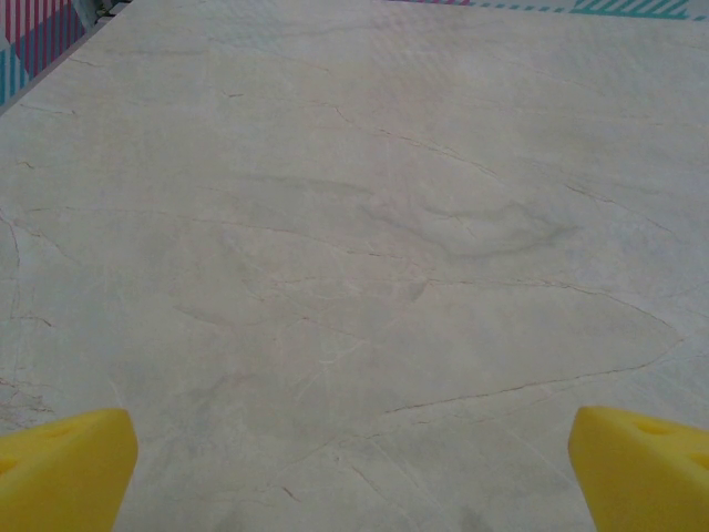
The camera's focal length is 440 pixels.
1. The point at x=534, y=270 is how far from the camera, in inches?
About 7 inches
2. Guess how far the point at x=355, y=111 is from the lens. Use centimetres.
About 26 centimetres
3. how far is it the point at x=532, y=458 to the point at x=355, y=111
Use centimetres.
About 20 centimetres
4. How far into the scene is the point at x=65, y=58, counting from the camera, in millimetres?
About 309 millimetres
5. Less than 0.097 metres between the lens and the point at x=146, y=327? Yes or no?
No
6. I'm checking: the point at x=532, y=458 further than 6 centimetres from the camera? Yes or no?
Yes
